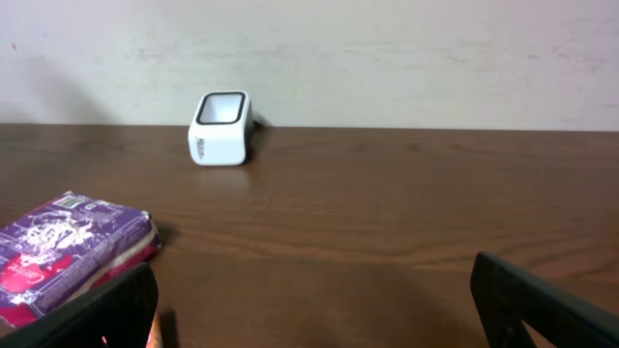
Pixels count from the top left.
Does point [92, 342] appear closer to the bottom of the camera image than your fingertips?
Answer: yes
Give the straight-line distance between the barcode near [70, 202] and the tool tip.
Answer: 34.6 cm
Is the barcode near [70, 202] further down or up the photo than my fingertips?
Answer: up
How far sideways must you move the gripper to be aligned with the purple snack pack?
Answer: 20.3 cm to the left
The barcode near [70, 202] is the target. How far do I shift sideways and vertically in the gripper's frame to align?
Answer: 25.4 cm to the left, then 9.6 cm down
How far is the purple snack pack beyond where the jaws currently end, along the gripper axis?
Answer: 15.7 cm
